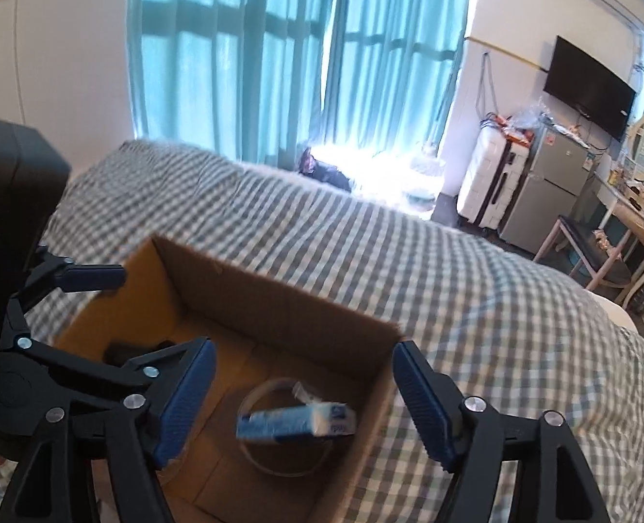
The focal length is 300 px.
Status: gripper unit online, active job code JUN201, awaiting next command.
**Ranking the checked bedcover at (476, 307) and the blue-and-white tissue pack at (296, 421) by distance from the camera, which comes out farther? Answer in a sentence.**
It's the checked bedcover.

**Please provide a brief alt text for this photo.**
A robotic gripper is positioned around an open cardboard box in a sunlit bedroom.

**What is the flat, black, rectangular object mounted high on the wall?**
A television

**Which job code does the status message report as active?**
The active job code is JUN201.

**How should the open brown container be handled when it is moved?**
It should be held by its sides and kept upright so that its contents do not spill out.

